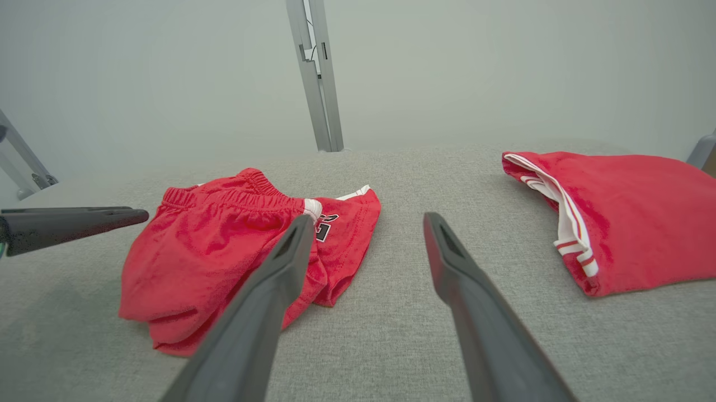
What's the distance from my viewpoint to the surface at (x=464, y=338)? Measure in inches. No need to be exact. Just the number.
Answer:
3
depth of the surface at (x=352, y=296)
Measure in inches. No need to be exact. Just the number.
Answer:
9
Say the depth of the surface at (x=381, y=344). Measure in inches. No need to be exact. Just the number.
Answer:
7
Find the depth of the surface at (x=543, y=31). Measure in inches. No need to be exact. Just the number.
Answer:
22
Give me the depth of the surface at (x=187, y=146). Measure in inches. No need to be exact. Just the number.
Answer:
32
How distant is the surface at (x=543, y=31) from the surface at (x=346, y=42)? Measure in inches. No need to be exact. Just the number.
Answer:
17
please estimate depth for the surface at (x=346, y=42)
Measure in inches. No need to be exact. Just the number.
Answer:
24
